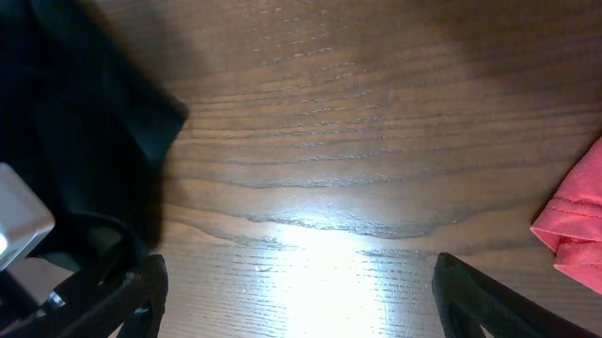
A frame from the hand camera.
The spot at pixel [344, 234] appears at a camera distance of 20.6 centimeters.
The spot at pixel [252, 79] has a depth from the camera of 20.8 centimeters.
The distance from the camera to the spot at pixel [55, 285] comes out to 31.5 centimeters.
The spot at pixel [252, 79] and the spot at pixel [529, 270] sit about 20.6 centimeters from each other.
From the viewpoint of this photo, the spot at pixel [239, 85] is 21.1 centimeters away.
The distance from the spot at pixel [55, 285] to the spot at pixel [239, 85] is 29.8 centimeters.
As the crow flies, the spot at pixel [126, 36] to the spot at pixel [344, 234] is 22.2 centimeters.
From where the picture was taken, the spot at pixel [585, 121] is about 15.4 centimeters away.
